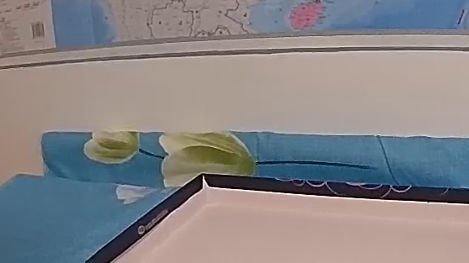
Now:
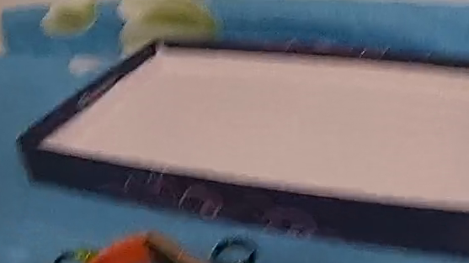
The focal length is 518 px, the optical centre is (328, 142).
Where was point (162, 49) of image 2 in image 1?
[207, 184]
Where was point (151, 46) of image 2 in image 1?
[196, 181]
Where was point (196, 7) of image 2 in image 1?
[234, 144]
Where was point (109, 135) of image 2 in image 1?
[168, 260]
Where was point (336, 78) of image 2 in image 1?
[366, 212]
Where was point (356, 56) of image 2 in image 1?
[384, 192]
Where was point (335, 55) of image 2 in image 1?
[365, 192]
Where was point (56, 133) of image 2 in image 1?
[120, 257]
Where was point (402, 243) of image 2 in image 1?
out of view
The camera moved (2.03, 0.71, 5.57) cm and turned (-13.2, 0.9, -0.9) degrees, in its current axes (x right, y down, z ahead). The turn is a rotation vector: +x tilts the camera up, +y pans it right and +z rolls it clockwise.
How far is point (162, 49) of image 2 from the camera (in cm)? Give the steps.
Match in image 1: (207, 184)
Lens distortion: too large to triangulate
Depth by eye ≈ 44.4 cm
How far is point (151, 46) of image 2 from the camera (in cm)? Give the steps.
Match in image 1: (196, 181)
Lens distortion: too large to triangulate
Depth by eye ≈ 43.2 cm
